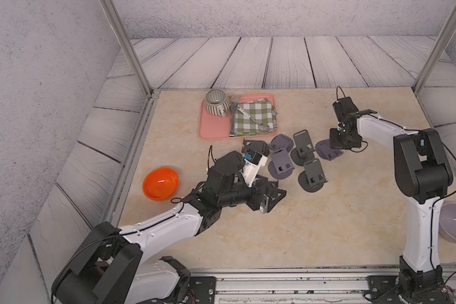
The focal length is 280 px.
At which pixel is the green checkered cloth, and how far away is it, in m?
(262, 111), 1.144 m
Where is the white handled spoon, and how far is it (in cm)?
(265, 127), 107.8 cm
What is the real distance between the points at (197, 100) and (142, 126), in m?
0.237
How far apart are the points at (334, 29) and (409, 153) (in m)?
0.623
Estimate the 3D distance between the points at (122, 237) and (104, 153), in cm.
58.1
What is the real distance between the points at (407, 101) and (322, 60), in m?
0.406
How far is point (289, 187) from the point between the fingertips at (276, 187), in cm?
14.1
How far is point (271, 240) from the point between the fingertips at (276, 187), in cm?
16.4
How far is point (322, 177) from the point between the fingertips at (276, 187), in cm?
17.9
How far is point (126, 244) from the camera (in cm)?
45.7
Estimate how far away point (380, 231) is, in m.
0.853
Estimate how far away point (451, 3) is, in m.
0.979
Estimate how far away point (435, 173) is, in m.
0.571
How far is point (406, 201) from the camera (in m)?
0.608
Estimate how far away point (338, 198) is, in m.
0.921
